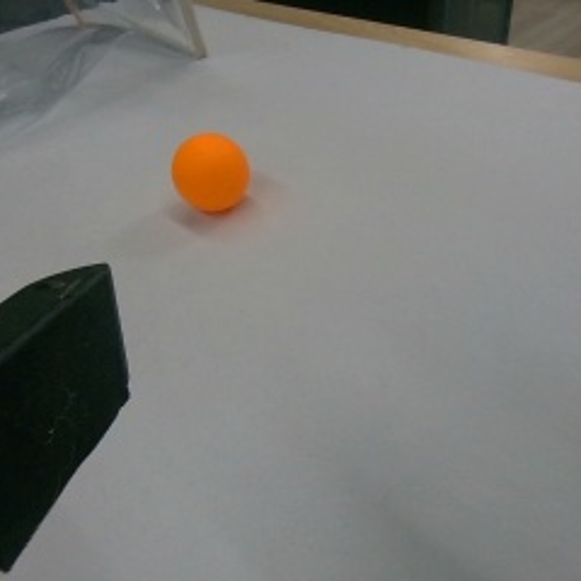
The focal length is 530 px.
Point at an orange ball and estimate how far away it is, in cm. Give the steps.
Pixel: (209, 163)
Edge pixels: (210, 134), (210, 211)
Span in pixels = 211 − 134 = 77 px
Real span ≈ 3.9 cm
Depth = focal length × real span ÷ span in pixels = 530 × 3.9 ÷ 77 = 26.8 cm
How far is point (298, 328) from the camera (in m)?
0.219
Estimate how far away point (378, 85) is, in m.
0.399
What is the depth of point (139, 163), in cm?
33.2
